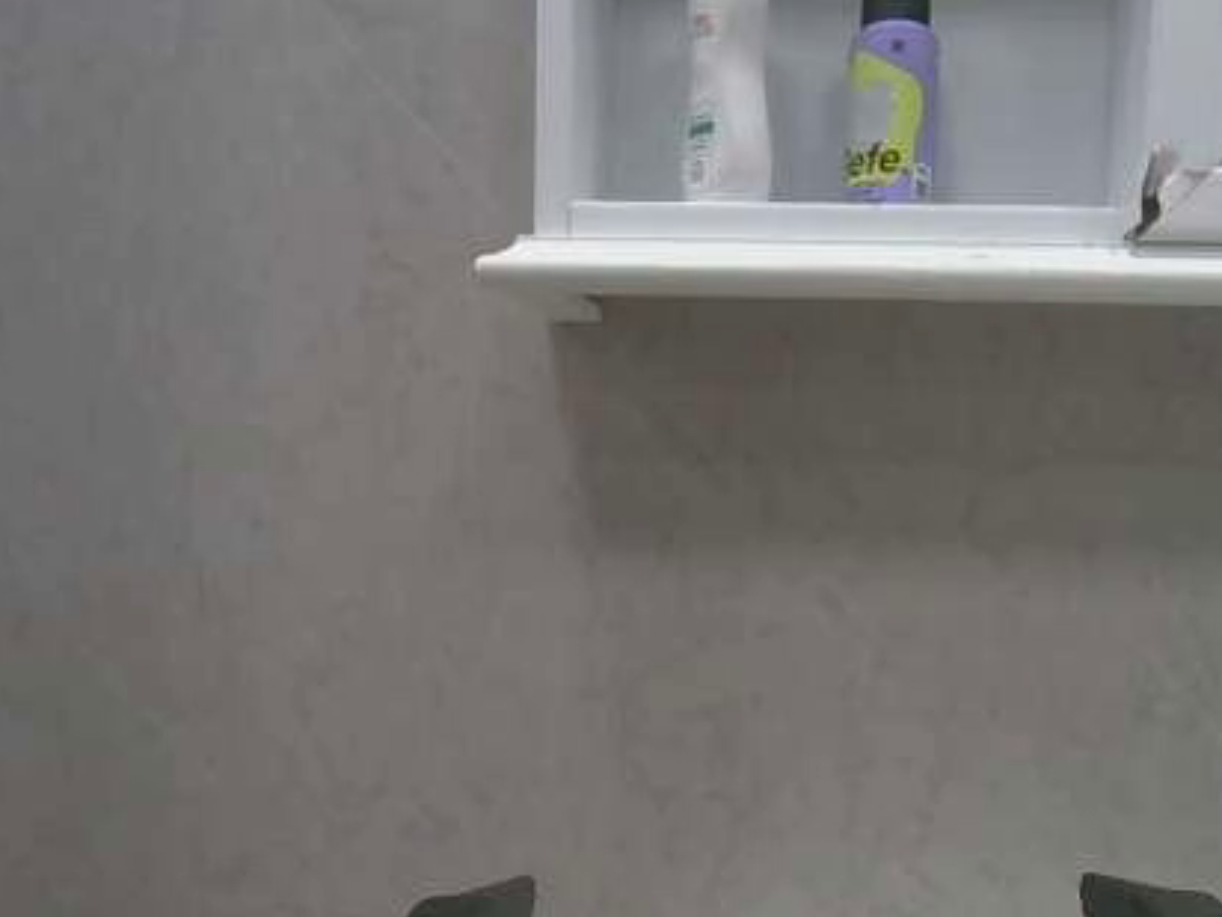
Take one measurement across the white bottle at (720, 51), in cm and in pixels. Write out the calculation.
True span ≈ 3.8 cm
Edge pixels: (686, 51), (766, 51)
Apparent span = 766 - 686 = 80 px
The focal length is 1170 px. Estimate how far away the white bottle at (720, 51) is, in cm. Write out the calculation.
Distance from the camera = focal length * true span / apparent span = 1170 * 3.8 / 80 = 55.6 cm
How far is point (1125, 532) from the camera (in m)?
0.62
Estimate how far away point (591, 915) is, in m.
0.68
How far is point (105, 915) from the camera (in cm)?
70.5
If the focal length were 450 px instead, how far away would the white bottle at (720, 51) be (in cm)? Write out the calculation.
Distance from the camera = focal length * true span / apparent span = 450 * 3.8 / 80 = 21.4 cm
